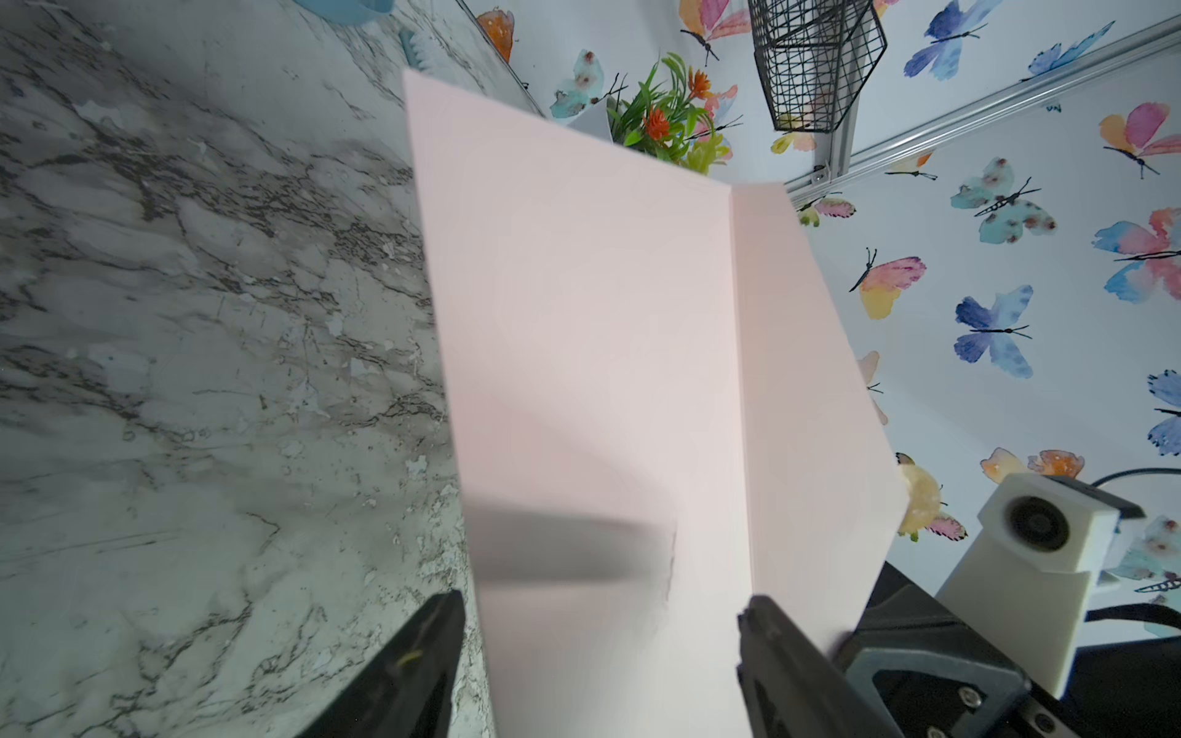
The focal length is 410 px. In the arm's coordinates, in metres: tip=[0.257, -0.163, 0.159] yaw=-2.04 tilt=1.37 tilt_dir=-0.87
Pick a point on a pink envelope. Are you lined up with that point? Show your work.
Pink envelope: at (678, 475)
Spot straight below the gripper: (236, 648)
Error right in the image ≈ 0.010 m
Error up in the image ≈ 0.031 m
Image right, in the arm's axes = (cos(yaw), sin(yaw)) = (cos(-2.04), sin(-2.04)) = (-0.452, -0.892)
Image up, in the arm's axes = (-sin(yaw), cos(yaw)) = (0.892, -0.452)
Move = error right × image right + error up × image up = 0.010 × (-0.452, -0.892) + 0.031 × (0.892, -0.452) = (0.023, -0.023) m
Goal = tip + move = (0.257, -0.163) + (0.023, -0.023) = (0.280, -0.186) m
Distance to move = √(0.023² + (-0.023)²) = 0.033 m
Lined up (within 0.02 m)? 0.033 ≥ 0.02, so no
